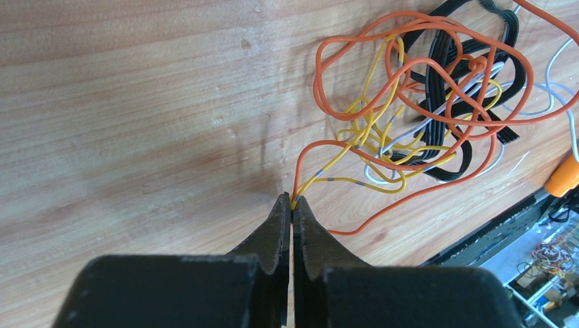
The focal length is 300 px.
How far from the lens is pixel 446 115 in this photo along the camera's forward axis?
14.3cm

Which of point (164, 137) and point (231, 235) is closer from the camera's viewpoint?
point (164, 137)

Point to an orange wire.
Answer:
(321, 61)

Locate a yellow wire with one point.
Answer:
(362,183)

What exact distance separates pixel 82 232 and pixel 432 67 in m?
0.168

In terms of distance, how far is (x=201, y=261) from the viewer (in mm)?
33

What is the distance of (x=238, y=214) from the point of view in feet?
0.490

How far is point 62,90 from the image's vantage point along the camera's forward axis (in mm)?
84

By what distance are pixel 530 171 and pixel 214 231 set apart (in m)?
0.413

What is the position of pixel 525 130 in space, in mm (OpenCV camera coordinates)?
(226, -35, 286)

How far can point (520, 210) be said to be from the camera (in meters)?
0.476

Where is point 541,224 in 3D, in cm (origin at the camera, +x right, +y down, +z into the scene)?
(49.7, 11.6, 58.7)

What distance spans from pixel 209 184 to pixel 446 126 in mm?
135

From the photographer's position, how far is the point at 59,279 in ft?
0.386

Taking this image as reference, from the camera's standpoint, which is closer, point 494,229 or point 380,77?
point 380,77

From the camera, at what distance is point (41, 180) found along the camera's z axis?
94 millimetres

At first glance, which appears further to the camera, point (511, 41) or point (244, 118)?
point (511, 41)

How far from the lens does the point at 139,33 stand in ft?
0.281

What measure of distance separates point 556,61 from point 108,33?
0.307m
